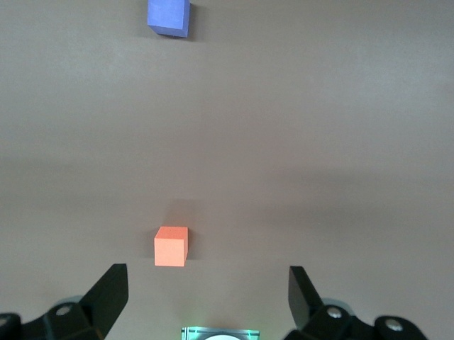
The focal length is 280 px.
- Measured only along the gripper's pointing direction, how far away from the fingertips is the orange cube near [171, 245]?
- around 38.8 centimeters
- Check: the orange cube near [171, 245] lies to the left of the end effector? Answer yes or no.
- yes
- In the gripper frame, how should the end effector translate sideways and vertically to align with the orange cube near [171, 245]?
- 10.4 centimeters left / 13.9 centimeters down
